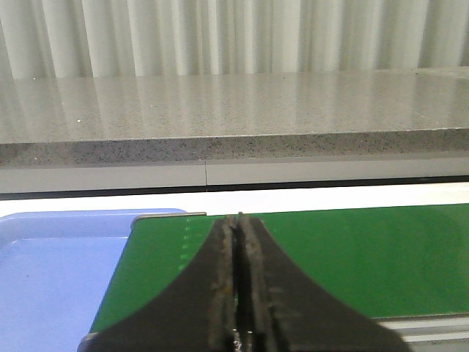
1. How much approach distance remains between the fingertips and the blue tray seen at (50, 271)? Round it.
22 cm
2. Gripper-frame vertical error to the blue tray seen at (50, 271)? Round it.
down 17 cm
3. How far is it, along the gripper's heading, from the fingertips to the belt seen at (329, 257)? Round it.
16 cm
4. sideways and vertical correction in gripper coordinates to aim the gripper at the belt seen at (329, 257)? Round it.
right 8 cm, then down 11 cm
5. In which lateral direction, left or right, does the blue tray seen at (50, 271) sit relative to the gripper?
left
